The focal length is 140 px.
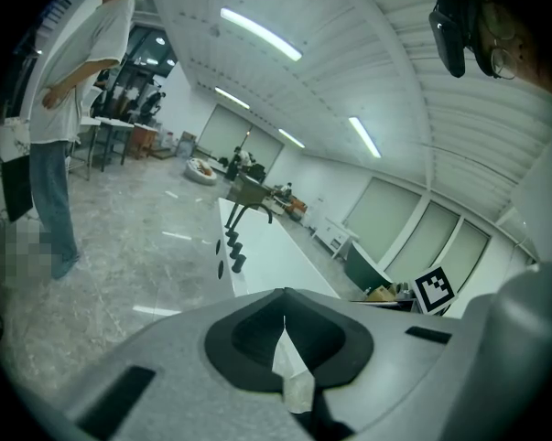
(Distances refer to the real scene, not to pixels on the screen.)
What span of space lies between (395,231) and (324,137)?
328.6cm

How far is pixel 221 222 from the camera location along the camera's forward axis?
3.141 feet

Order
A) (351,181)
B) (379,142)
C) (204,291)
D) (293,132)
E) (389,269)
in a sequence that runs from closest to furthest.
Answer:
(204,291) < (379,142) < (389,269) < (351,181) < (293,132)

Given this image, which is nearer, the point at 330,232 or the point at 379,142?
the point at 379,142

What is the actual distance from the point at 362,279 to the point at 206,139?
22.753 ft

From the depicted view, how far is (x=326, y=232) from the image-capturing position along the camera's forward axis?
11.985 feet

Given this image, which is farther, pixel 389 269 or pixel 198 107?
pixel 198 107

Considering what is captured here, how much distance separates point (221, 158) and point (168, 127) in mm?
2431

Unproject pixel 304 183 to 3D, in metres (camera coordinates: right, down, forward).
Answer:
(1.169, -1.536, 5.552)

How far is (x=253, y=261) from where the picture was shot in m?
1.47

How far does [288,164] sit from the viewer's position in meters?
6.34

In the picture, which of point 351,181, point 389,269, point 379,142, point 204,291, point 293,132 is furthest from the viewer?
point 293,132

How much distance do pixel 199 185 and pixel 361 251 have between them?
3936 millimetres

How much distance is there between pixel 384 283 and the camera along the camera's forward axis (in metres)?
2.05

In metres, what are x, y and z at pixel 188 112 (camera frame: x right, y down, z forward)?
(-3.357, -4.135, 3.978)

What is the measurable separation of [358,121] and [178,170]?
162.62 inches

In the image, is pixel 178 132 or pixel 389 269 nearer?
pixel 389 269

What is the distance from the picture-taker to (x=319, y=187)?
16.056 feet

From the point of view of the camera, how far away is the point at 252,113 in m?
4.98

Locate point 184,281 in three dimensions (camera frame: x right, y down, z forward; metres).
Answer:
(-0.735, 0.487, 0.946)

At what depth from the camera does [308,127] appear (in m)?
3.72

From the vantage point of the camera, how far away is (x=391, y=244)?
106.09 inches

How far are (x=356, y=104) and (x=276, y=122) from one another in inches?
143.38
